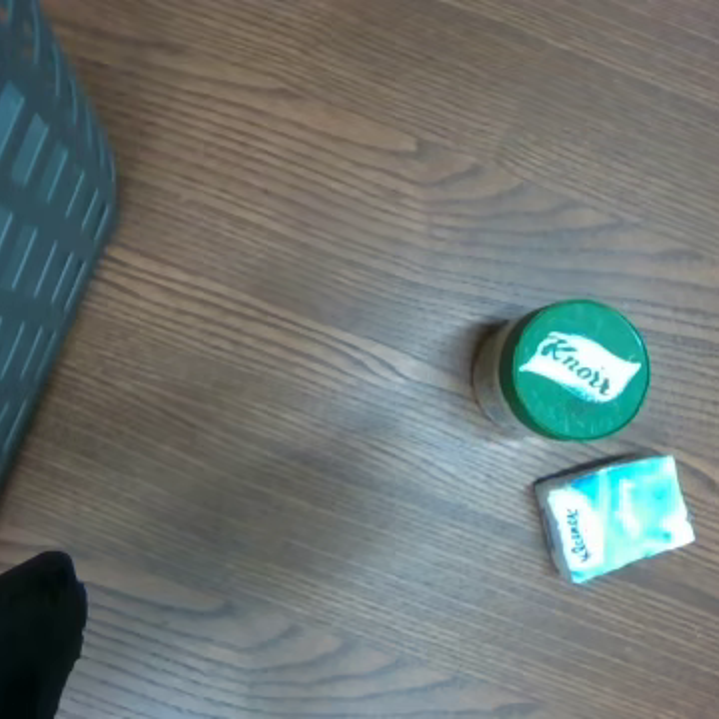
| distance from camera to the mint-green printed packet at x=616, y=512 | 35cm |
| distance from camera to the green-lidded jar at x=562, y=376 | 29cm |
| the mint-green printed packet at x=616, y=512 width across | 5cm |
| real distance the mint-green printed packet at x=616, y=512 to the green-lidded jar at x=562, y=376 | 10cm |
